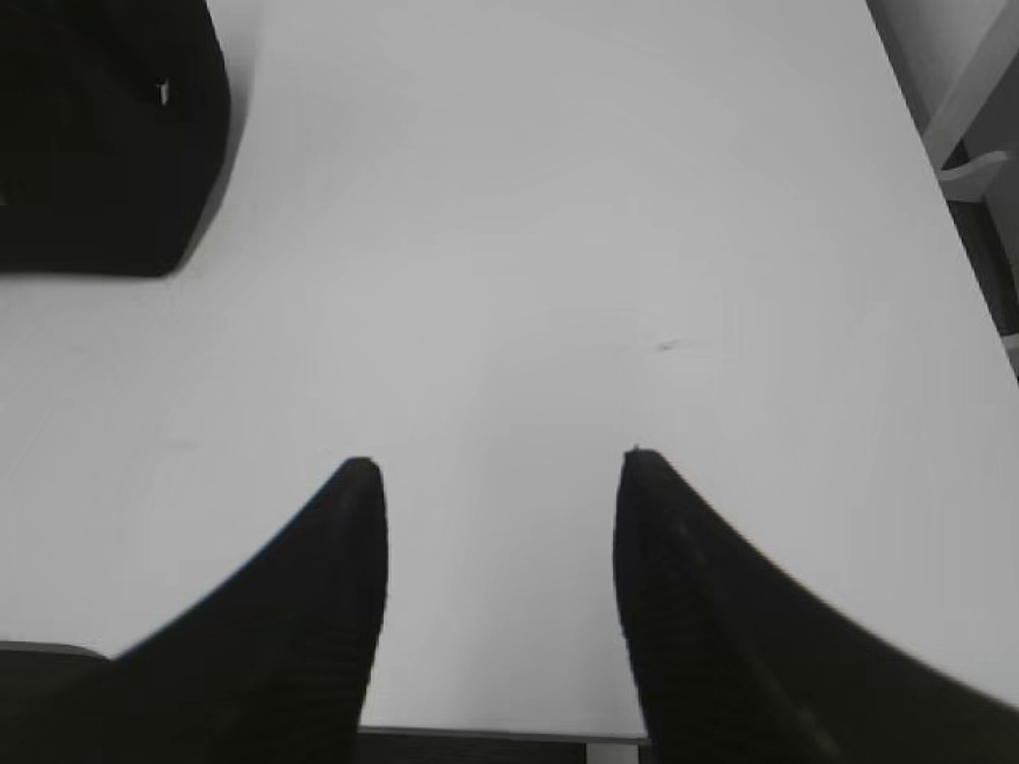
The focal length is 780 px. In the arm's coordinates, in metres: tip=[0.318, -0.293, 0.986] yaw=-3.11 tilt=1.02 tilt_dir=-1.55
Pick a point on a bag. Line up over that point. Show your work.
Bag: at (112, 145)
Going straight down, the gripper lands at: (485, 730)
Gap right in the picture ≈ -0.171 m
Gap up in the picture ≈ 0.235 m
Picture right, in the arm's axes = (cos(yaw), sin(yaw)) = (cos(-3.11), sin(-3.11)) = (-1.000, -0.032)
Picture up, in the arm's axes = (-sin(yaw), cos(yaw)) = (0.032, -1.000)
Move = gap right · picture right + gap up · picture up = -0.171 · (-1.000, -0.032) + 0.235 · (0.032, -1.000) = (0.179, -0.230) m
Goal = tip + move = (0.318, -0.293) + (0.179, -0.230) = (0.497, -0.523) m
Distance to move = √(0.179² + (-0.230)²) = 0.291 m
Already lined up (within 0.02 m)? 0.291 ≥ 0.02, so no
